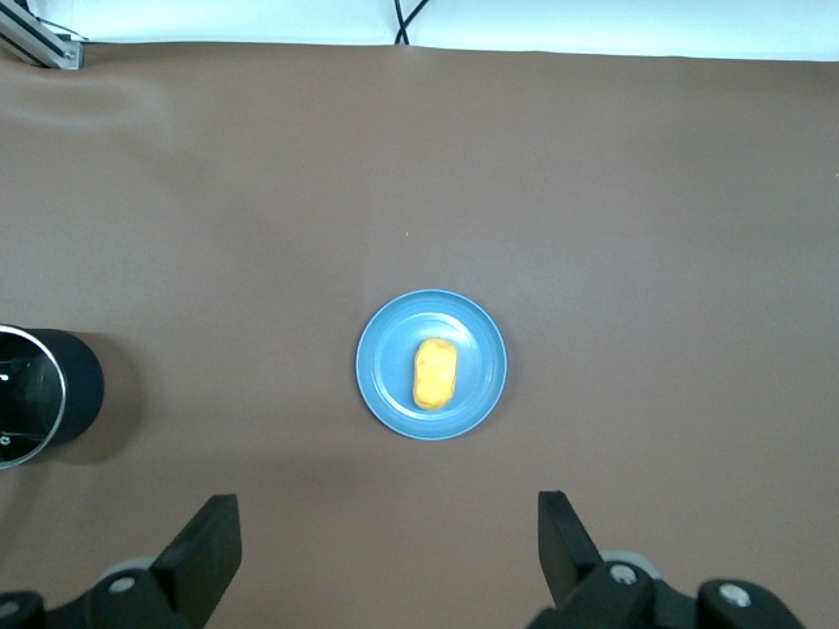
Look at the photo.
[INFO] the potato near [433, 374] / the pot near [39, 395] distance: 21.0 in
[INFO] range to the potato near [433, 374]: 25.0 in
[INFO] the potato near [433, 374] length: 3.6 in
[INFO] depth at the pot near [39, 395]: 26.7 in
